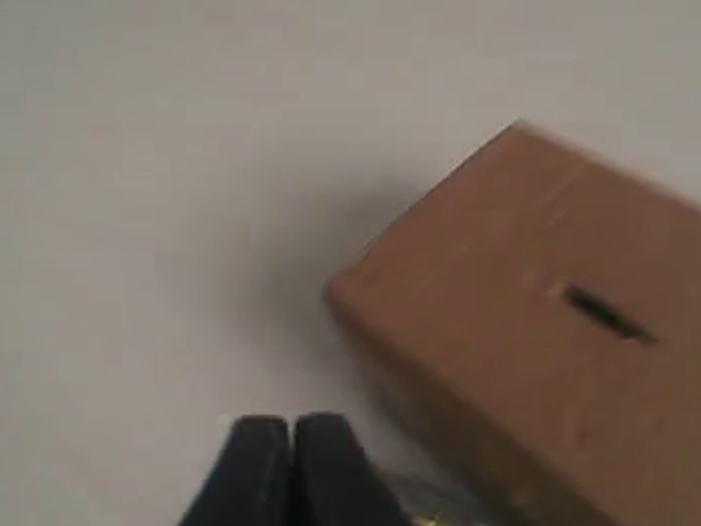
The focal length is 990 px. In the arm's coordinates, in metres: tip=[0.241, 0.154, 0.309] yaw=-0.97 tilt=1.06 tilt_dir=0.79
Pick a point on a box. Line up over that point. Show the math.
Box: at (649, 375)
Spot straight below the gripper: below the image
Gap right in the image ~ 0.064 m
Gap up in the image ~ 0.134 m
Image right, in the arm's axes = (cos(yaw), sin(yaw)) = (cos(-0.97), sin(-0.97)) = (0.565, -0.825)
Image up, in the arm's axes = (-sin(yaw), cos(yaw)) = (0.825, 0.565)
Move = gap right * image right + gap up * image up = 0.064 * (0.565, -0.825) + 0.134 * (0.825, 0.565) = (0.147, 0.023) m
Goal = tip + move = (0.241, 0.154) + (0.147, 0.023) = (0.388, 0.177) m
Distance to move = sqrt(0.147**2 + 0.023**2) = 0.149 m
Already lined up (within 0.02 m)? 0.149 >= 0.02, so no
